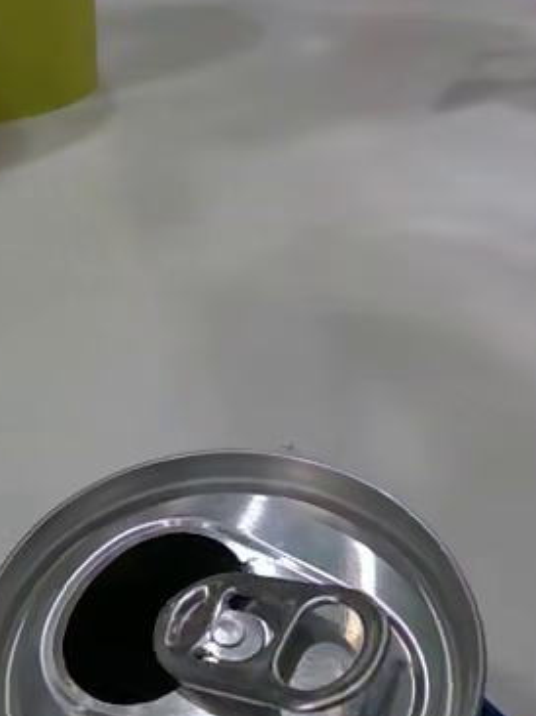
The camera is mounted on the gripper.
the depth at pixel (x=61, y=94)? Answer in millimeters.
~535 mm
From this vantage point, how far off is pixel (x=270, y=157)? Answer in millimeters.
~464 mm
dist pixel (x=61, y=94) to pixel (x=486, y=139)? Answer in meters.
~0.280 m
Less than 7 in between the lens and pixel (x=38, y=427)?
No
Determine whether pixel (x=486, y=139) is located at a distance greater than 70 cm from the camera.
No
